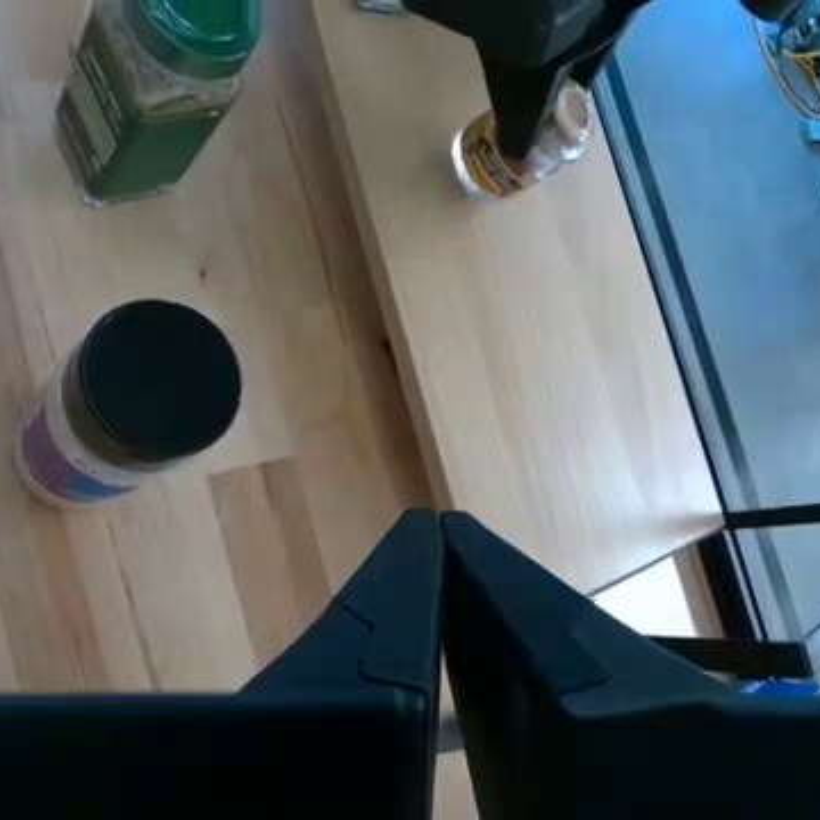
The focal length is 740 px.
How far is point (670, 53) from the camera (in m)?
2.300
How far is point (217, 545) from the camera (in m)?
0.310
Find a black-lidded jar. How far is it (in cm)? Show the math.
Location: (137, 406)
Opposite edges: (85, 339), (159, 470)
Size in pixels = √((159 − 85)² + (470 − 339)²) = 150 px
Physical size ≈ 3.9 cm
Distance = focal length × physical size / size in pixels = 740 × 3.9 / 150 = 19.2 cm
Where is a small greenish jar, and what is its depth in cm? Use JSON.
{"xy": [162, 53], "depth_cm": 23.4}
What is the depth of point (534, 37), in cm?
21.9
